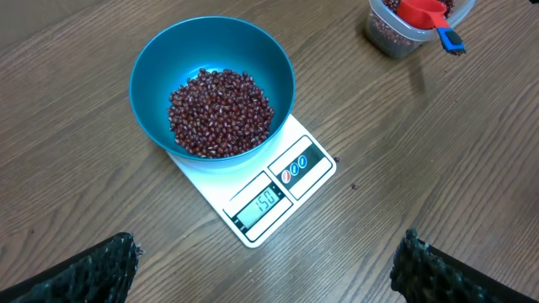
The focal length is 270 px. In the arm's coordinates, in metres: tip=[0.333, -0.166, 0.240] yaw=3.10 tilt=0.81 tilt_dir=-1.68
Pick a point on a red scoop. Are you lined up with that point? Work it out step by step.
Red scoop: pixel (424, 13)
Where the gripper would land if lowered vertically: (254, 250)
Offset right in the image ~ 0.225 m
Offset up in the image ~ 0.309 m
Image right, in the arm's axes = (cos(yaw), sin(yaw)) = (cos(3.10), sin(3.10)) = (-0.999, 0.042)
Image up, in the arm's axes = (-sin(yaw), cos(yaw)) = (-0.042, -0.999)
Move = offset right * image right + offset up * image up = 0.225 * (-0.999, 0.042) + 0.309 * (-0.042, -0.999) = (-0.238, -0.299) m
Goal = tip + move = (0.333, -0.166) + (-0.238, -0.299) = (0.095, -0.465) m
Length of the move = sqrt((-0.238)**2 + (-0.299)**2) = 0.382 m
Lined up (within 0.02 m)? 0.382 >= 0.02, so no
